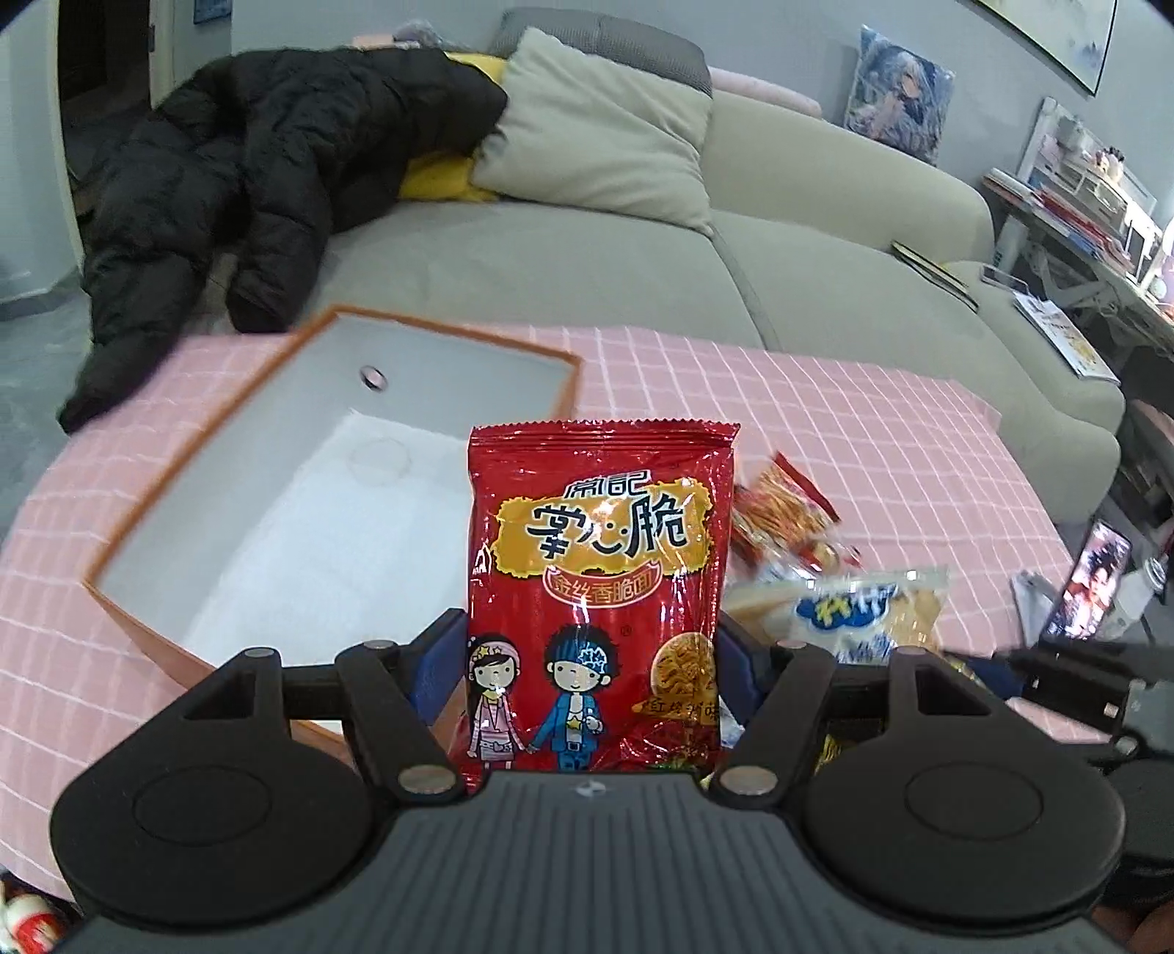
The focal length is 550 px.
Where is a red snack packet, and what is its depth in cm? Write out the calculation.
Location: (601, 525)
Edge pixels: (469, 596), (718, 611)
Size in pixels = √((718 − 469)² + (611 − 596)²) = 249 px
Physical size ≈ 6.6 cm
Distance = focal length × physical size / size in pixels = 550 × 6.6 / 249 = 14.6 cm
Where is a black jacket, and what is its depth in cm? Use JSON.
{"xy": [275, 150], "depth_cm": 49.4}
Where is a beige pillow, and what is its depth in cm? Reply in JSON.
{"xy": [601, 133], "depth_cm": 80.3}
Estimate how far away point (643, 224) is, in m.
0.83
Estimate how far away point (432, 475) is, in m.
0.42
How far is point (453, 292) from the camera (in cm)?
61.8
